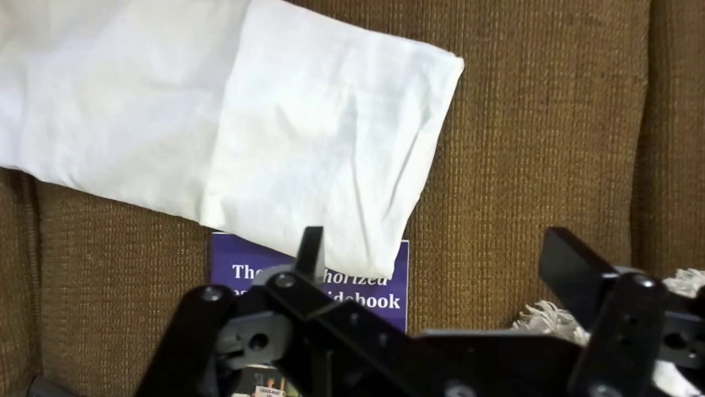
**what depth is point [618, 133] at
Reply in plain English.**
Point [618, 133] appears at a camera distance of 30.0 cm.

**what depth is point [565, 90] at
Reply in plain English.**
Point [565, 90] appears at a camera distance of 29.7 cm.

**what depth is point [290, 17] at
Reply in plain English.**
Point [290, 17] appears at a camera distance of 29.7 cm.

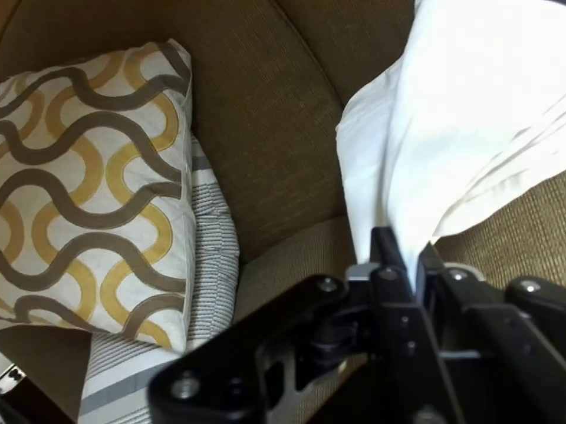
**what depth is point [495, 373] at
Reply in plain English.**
Point [495, 373] appears at a camera distance of 8.4 cm.

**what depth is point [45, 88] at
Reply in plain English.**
Point [45, 88] appears at a camera distance of 65.6 cm.

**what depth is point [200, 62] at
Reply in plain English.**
Point [200, 62] appears at a camera distance of 68.7 cm.

